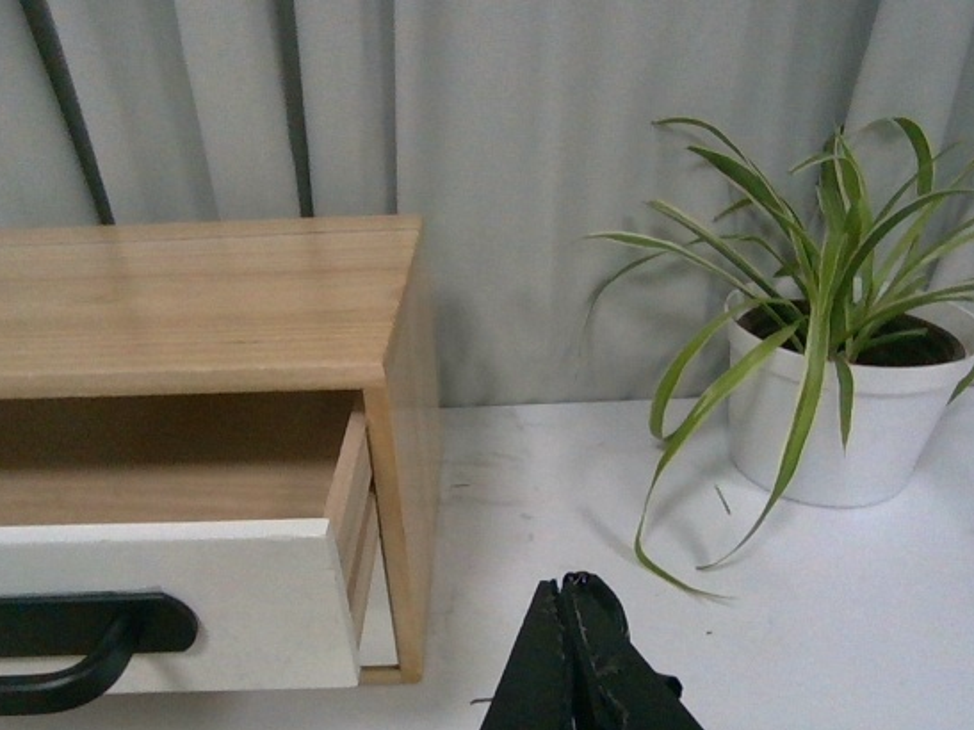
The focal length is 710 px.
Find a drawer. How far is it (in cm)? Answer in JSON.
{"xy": [230, 502], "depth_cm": 35.8}
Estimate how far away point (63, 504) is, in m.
0.360
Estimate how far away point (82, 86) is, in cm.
50.8
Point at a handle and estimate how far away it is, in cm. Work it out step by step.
Position in the image: (146, 622)
Opposite edges: (47, 598), (52, 711)
Apparent size = √((52 − 47)² + (711 − 598)²) = 113 px
True size ≈ 3.9 cm
Depth = focal length × true size ÷ apparent size = 710 × 3.9 ÷ 113 = 24.5 cm
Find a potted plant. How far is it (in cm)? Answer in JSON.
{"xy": [791, 387], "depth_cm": 50.4}
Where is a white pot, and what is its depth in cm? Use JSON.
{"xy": [898, 401], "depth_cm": 48.1}
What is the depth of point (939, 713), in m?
0.393
